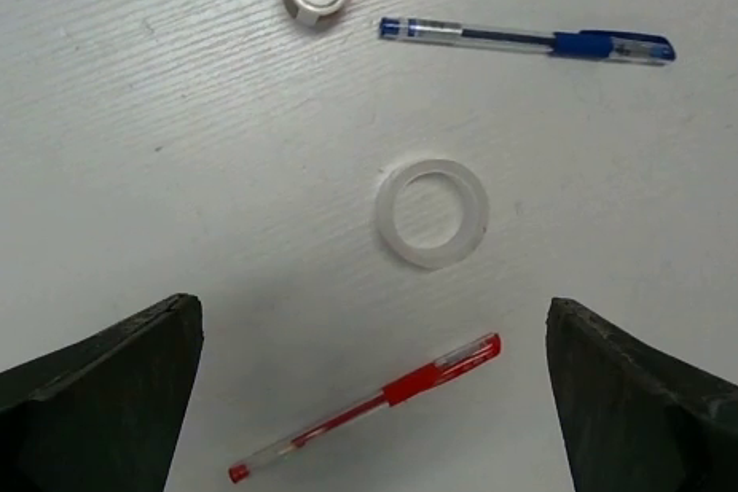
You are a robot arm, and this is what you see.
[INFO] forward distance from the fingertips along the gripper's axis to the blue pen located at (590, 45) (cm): 18.4
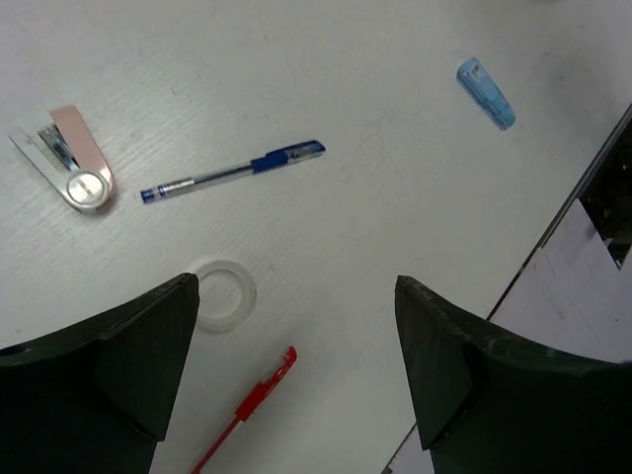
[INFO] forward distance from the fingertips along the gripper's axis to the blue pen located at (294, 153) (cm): 17.2
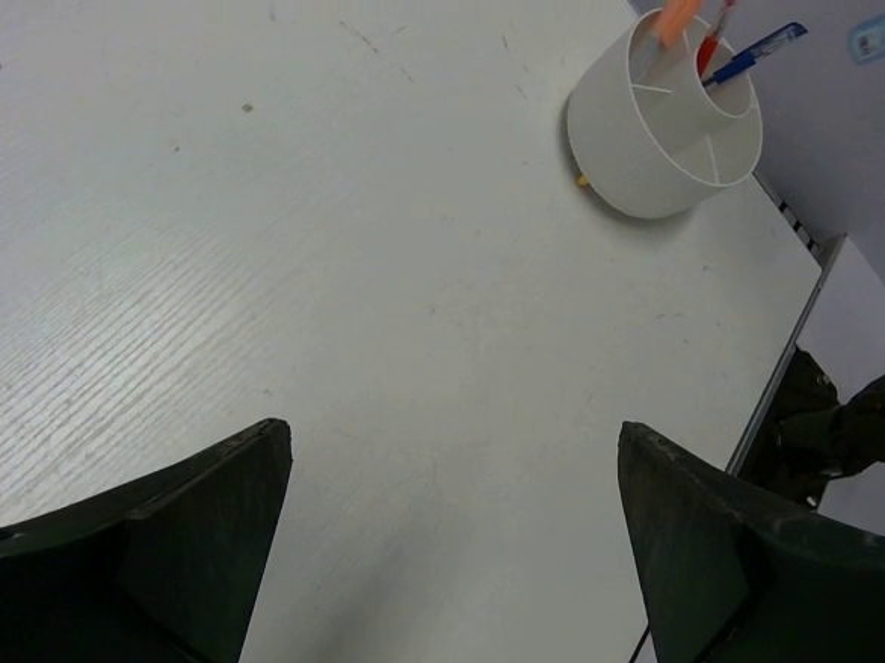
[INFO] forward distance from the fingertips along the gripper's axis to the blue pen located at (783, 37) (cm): 37.7
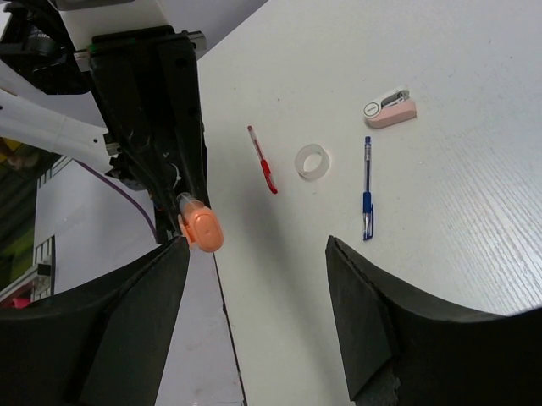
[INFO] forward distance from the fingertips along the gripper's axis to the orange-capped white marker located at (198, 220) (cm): 1.9
